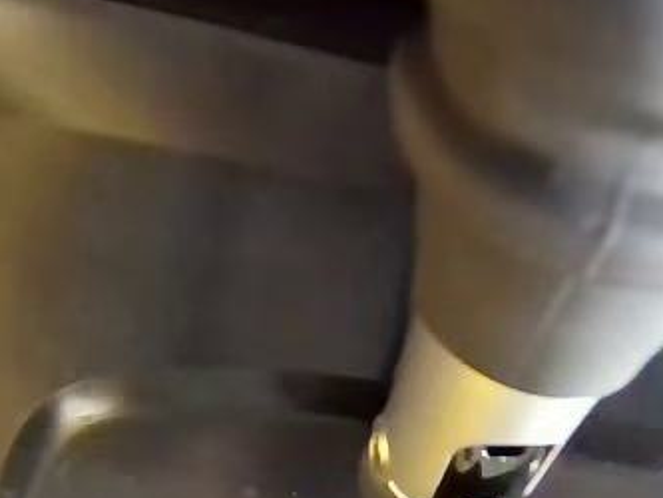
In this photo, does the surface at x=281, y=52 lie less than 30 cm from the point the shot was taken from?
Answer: yes
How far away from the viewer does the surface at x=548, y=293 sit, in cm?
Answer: ~7.6 cm
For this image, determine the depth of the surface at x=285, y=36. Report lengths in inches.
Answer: ~6.8 in
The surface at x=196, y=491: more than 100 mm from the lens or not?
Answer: yes
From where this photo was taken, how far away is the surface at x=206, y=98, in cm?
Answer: ~18.7 cm
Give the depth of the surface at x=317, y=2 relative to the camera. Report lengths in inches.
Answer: ~6.9 in
